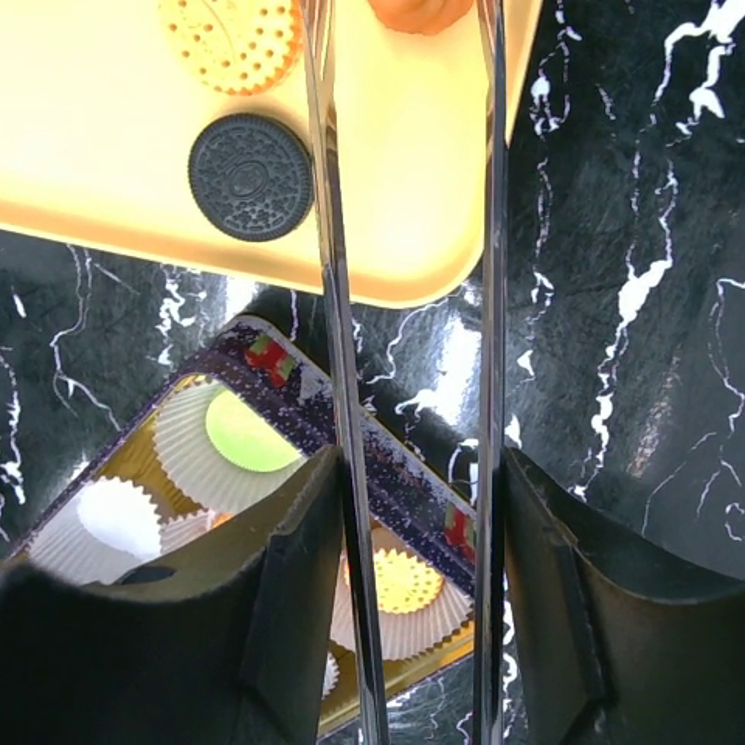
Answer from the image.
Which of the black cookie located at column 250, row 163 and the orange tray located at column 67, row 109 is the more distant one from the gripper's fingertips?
orange tray
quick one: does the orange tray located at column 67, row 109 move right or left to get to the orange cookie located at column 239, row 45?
right
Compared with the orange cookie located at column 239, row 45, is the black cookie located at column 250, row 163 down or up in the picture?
down
